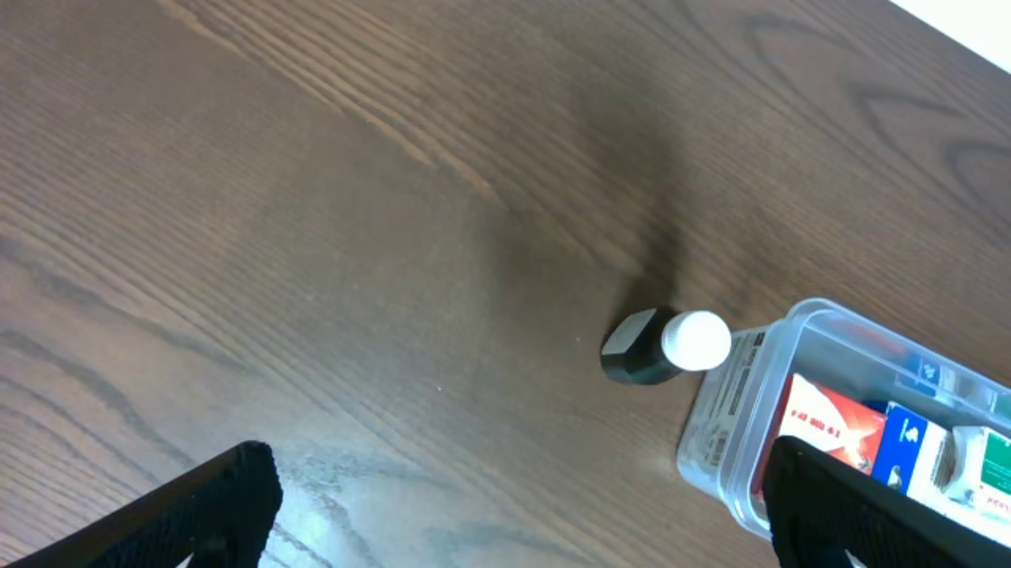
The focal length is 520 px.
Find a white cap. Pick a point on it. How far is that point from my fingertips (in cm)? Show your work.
Where the fingertips would meet: pixel (504, 466), depth ≈ 9.5 cm
White cap: pixel (697, 332), depth ≈ 25.7 cm
Ahead = object depth - fingertip depth = 25.7 - 9.5 = 16.2 cm
Right of the fingertips ≈ 9.5 cm
Down from the fingertips ≈ -1.0 cm
Straight-line distance = √(ahead² + right² + down²) = √(16.2² + 9.5² + (-1.0)²) = 18.8 cm
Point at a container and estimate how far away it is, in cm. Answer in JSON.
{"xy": [826, 344], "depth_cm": 31.9}
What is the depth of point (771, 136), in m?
0.41
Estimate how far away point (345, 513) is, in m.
0.33
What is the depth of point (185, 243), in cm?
34.1
